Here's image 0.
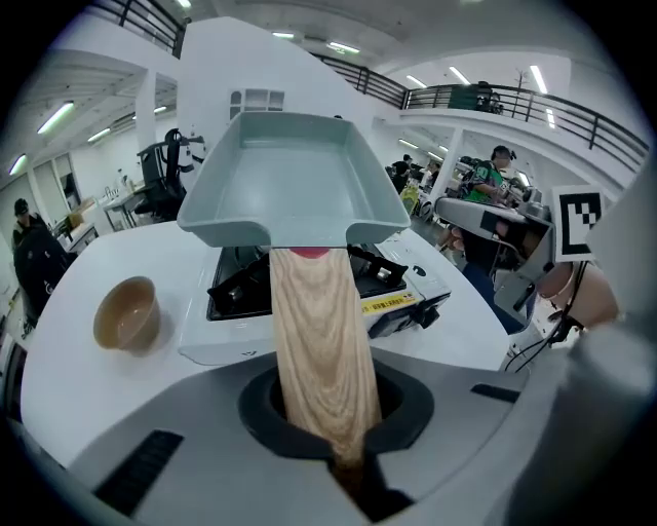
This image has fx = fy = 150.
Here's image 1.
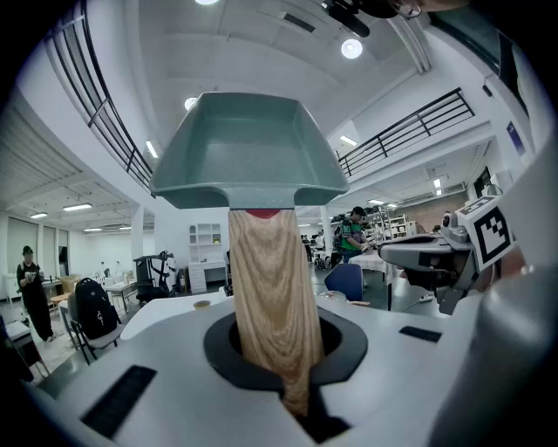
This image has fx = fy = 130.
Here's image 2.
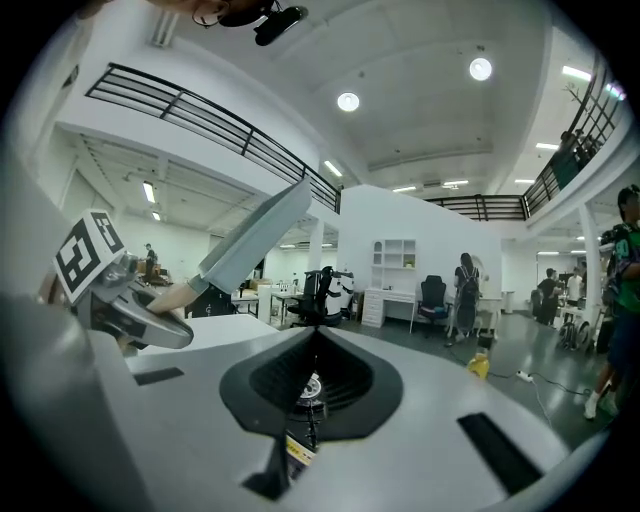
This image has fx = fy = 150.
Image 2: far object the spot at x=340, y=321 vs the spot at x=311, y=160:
the spot at x=311, y=160
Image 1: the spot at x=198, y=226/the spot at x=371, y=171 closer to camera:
the spot at x=371, y=171
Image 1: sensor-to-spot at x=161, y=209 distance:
313.5 centimetres
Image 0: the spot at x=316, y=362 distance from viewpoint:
6.4 centimetres
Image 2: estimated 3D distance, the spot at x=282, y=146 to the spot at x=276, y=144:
20.5 centimetres
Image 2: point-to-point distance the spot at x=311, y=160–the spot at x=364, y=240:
275.1 centimetres
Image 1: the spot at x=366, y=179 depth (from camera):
319.7 centimetres
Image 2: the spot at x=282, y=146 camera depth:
309.9 centimetres
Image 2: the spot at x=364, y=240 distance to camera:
367.4 centimetres
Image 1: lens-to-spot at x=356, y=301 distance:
90.7 centimetres
